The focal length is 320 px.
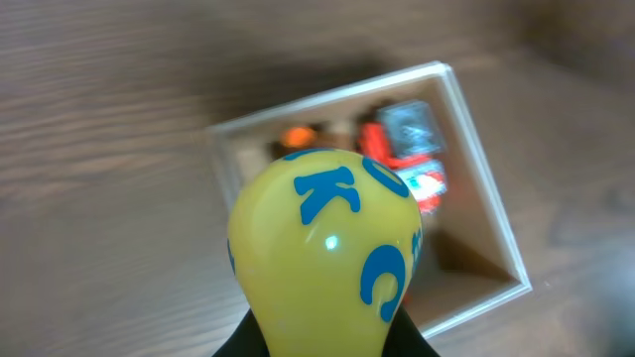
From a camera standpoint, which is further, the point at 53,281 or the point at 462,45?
the point at 462,45

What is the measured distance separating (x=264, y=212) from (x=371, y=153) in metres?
0.239

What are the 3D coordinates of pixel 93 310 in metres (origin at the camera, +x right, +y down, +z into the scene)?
(-0.200, 0.117, 0.282)

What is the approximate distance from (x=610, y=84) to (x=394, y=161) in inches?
13.71

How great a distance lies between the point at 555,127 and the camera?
0.387 m

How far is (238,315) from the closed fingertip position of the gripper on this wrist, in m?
0.241

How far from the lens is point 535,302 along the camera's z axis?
355 mm

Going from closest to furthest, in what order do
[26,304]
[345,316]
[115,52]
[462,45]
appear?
[345,316] < [26,304] < [115,52] < [462,45]

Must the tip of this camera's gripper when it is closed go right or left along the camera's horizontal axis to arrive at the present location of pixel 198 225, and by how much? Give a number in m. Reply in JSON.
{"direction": "left", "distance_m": 0.114}

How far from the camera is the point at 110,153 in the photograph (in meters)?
0.299

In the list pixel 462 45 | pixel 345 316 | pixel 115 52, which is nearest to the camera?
pixel 345 316

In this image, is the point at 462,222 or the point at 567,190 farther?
the point at 567,190

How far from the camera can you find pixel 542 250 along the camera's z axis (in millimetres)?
364

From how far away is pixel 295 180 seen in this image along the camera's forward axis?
69mm

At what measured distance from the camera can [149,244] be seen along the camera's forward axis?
296 millimetres

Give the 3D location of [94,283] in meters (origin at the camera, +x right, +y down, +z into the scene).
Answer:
(-0.201, 0.093, 0.285)

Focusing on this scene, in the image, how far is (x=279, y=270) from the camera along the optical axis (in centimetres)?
6.1

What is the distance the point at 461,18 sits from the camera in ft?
1.256

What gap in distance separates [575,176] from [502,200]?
107 millimetres

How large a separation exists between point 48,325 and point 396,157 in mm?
334

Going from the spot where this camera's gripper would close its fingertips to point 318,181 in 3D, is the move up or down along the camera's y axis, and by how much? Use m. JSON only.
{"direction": "up", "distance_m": 0.033}

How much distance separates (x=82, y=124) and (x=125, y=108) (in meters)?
0.040

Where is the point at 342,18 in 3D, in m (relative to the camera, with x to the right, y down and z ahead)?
(0.025, -0.178, 0.356)

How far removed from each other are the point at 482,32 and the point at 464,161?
210 mm

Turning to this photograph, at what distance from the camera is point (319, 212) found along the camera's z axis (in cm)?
6.3

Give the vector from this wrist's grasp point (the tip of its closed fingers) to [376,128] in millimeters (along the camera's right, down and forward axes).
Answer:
(52, -80, 199)
